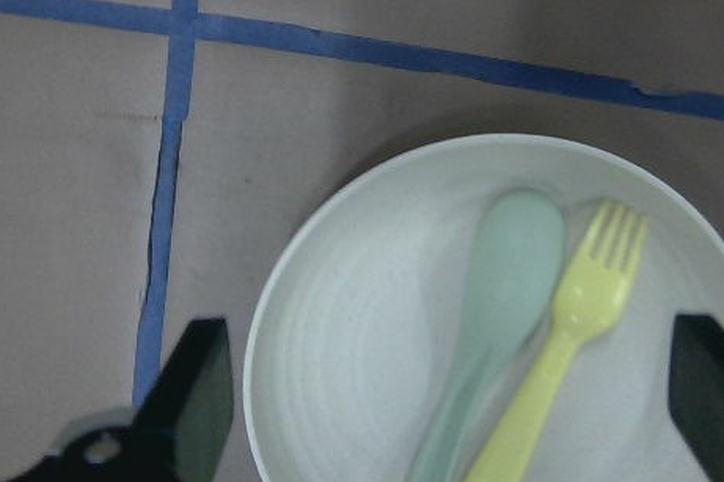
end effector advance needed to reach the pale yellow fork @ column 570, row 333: 11 cm.
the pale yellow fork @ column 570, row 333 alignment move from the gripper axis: Right by 5 cm, down by 5 cm.
